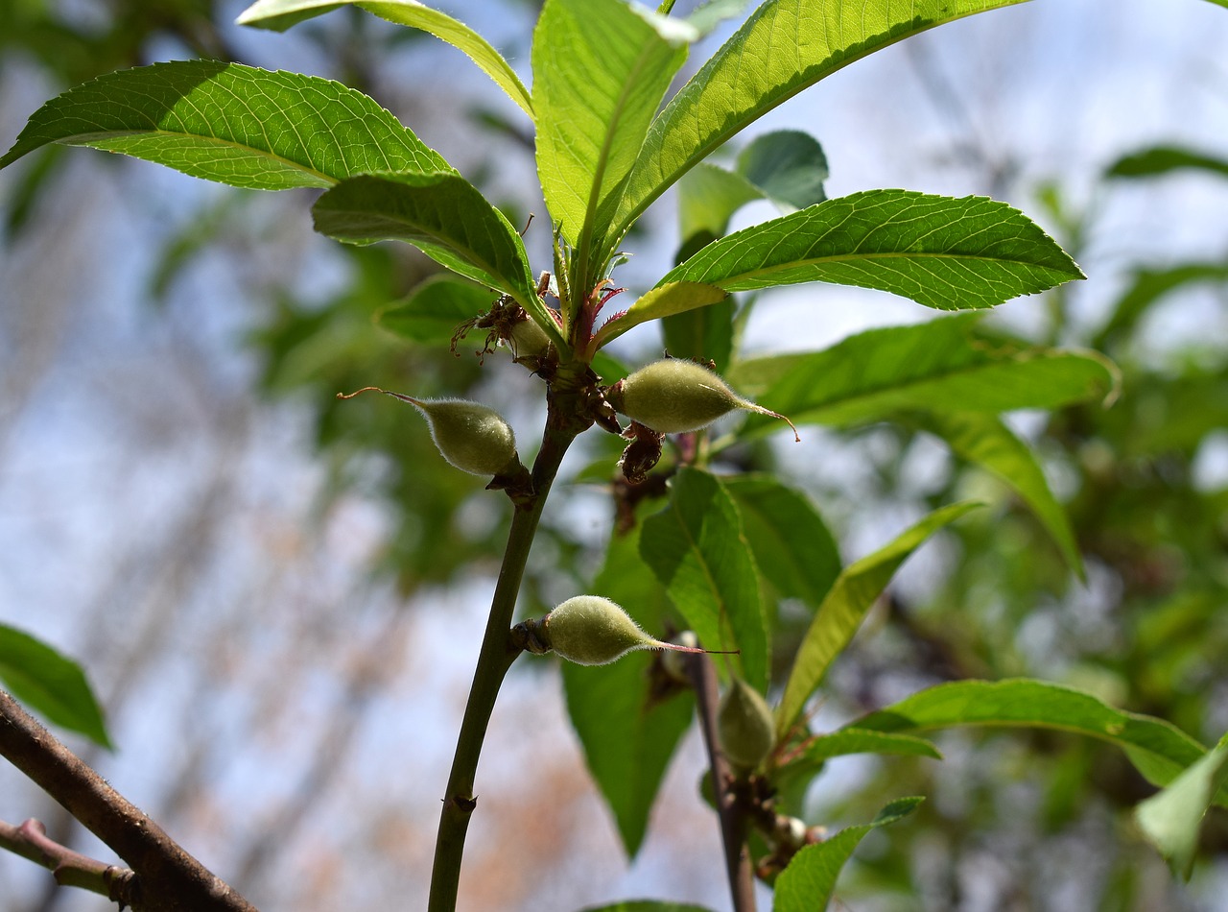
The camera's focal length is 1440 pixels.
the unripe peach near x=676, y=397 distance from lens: 18.6 cm.
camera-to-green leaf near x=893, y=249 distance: 19.8 cm.
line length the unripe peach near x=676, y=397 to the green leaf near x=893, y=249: 3.9 cm.
